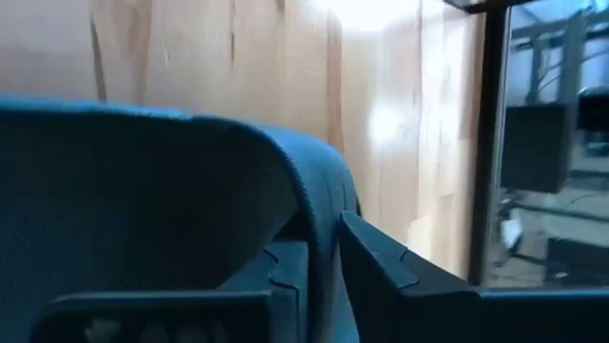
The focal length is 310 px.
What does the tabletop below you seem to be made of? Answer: Wood, with a shiny finish
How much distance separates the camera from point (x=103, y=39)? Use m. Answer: 0.114 metres.
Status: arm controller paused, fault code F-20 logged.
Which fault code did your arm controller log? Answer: The arm controller logged fault code F-20.
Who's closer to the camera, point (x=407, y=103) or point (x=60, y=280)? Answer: Point (x=60, y=280).
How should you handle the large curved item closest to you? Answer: Grip it gently and lift slowly
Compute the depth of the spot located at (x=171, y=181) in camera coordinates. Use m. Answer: 0.123 metres.
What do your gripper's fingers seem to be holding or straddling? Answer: The edge of a bluish-grey object
